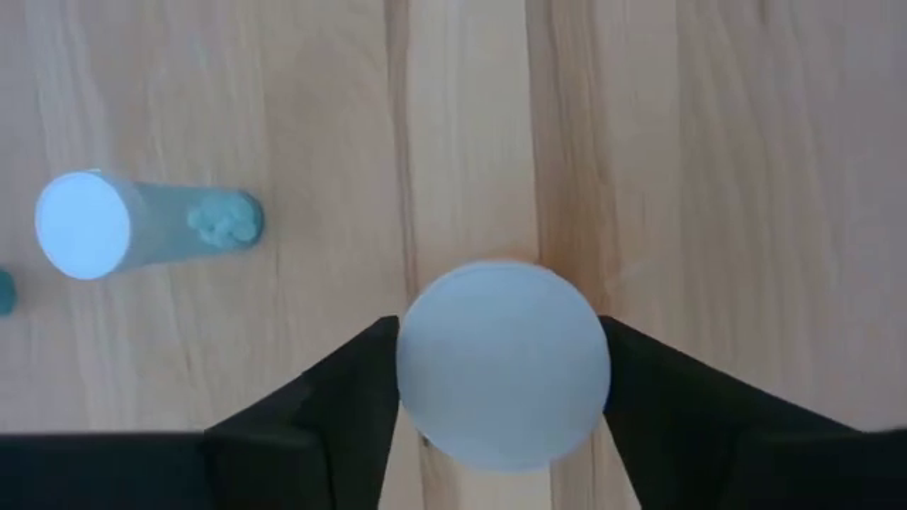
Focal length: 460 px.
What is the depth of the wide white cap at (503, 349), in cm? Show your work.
Real span ~ 4.4 cm
Edges: (503, 261), (503, 471)
Span in pixels = 471 - 261 = 210 px
Depth = focal length * real span / span in pixels = 460 * 4.4 / 210 = 9.6 cm
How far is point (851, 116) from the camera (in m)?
0.141
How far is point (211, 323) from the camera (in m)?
0.177
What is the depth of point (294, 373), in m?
0.175
